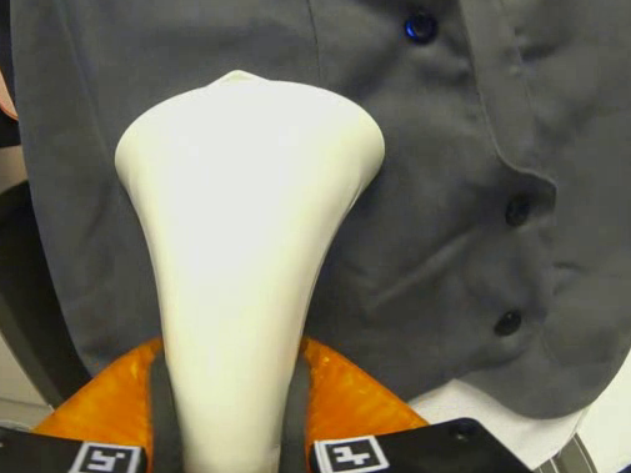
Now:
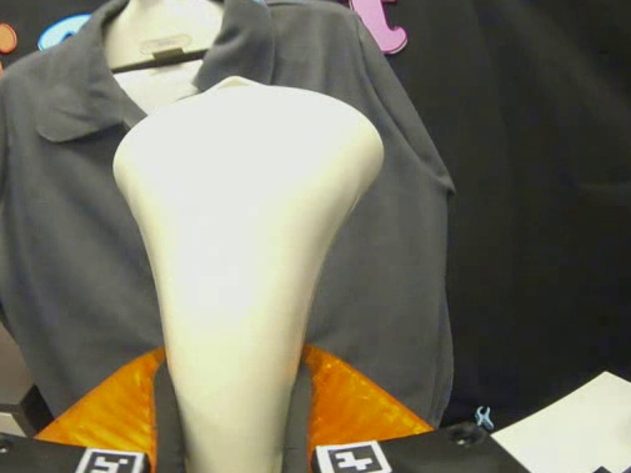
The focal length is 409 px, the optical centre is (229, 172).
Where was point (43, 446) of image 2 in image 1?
on the gripper
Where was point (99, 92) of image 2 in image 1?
out of view
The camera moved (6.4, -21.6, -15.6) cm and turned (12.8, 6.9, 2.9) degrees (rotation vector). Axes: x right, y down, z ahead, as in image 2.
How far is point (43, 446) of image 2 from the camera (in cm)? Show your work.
In image 1: it moves with the camera, so can't triangulate
Estimated depth ≈ 6.2 cm
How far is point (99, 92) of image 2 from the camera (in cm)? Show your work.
In image 1: out of view, so can't triangulate
Estimated depth ≈ 36.4 cm
